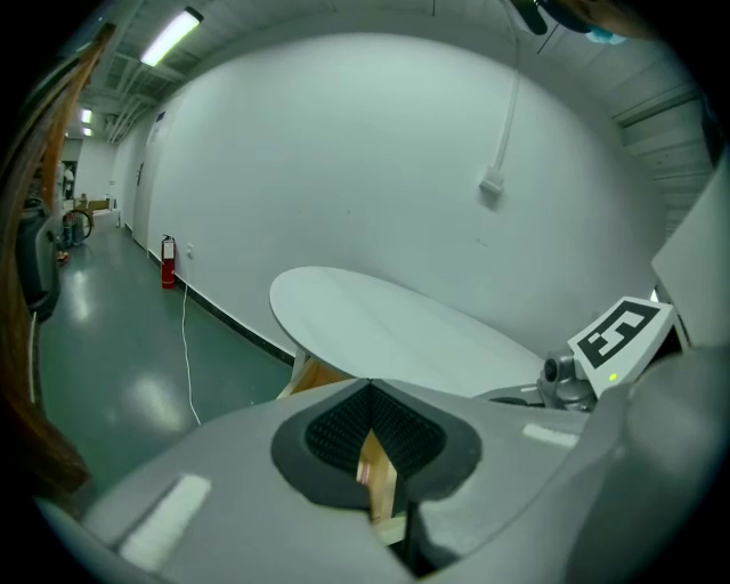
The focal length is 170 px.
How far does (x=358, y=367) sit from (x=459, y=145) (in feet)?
2.810

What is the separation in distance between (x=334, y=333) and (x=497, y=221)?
753mm

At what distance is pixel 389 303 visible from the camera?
49.5 centimetres

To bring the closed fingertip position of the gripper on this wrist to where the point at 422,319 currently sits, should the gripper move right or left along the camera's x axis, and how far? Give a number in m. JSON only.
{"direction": "right", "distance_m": 0.151}

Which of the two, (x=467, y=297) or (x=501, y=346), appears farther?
(x=467, y=297)

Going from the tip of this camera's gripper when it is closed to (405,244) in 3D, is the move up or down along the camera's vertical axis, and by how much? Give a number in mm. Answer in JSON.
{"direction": "up", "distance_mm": 259}

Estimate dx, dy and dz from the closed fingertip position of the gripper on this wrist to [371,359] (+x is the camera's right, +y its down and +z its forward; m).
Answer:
(-0.001, 0.045, 0.139)

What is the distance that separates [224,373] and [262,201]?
3.314 feet

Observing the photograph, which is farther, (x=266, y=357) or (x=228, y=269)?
(x=266, y=357)

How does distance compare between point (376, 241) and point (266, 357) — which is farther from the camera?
point (266, 357)

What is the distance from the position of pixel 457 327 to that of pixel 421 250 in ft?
1.108

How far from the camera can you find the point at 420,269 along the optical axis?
0.696 meters

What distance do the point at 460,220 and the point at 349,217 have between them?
0.457 m

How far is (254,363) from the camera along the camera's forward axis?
0.961m

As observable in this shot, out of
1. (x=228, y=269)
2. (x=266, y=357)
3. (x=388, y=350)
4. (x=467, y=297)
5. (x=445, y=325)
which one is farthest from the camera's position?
(x=266, y=357)

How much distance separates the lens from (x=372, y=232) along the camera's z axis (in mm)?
694

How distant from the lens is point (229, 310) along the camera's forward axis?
101.6cm

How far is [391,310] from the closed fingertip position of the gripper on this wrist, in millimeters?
347

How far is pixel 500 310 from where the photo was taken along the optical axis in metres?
0.666

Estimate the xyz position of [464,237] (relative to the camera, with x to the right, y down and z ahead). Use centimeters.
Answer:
(39.6, -23.1, 62.2)

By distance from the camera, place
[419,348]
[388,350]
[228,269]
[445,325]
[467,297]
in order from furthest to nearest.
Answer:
[228,269], [467,297], [445,325], [419,348], [388,350]

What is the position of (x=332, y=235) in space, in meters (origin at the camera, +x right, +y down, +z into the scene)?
(-0.152, -0.263, 0.730)

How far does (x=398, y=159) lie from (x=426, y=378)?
76.3cm

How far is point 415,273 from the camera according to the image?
70.4 cm

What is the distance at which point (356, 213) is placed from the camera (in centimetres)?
68.4

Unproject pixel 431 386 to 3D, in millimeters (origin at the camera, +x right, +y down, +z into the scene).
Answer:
(100, 141, 237)

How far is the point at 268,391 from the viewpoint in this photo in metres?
0.845
